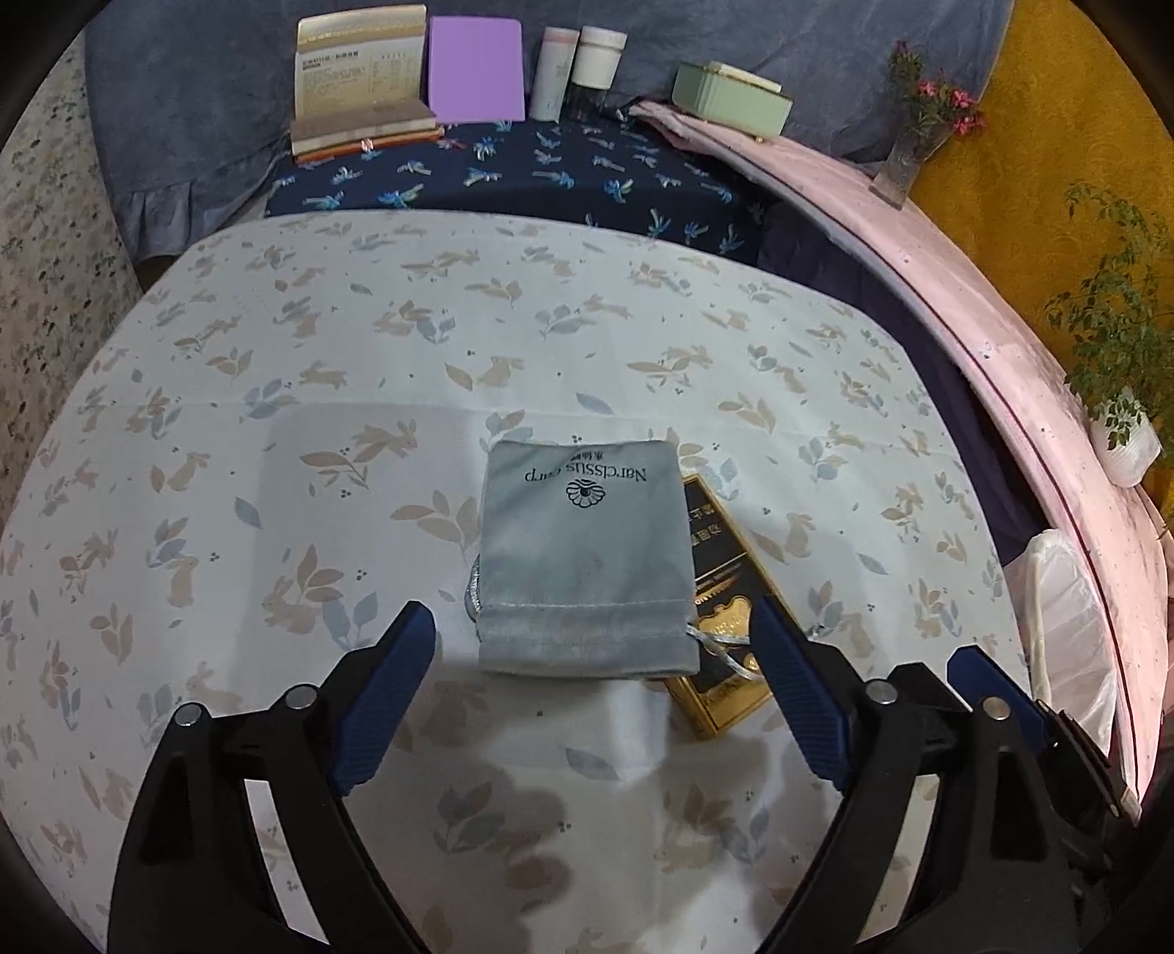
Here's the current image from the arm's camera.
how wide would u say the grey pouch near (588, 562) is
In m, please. 0.074 meters
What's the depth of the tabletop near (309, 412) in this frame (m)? 0.179 meters
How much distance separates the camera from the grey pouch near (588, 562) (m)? 0.149 meters
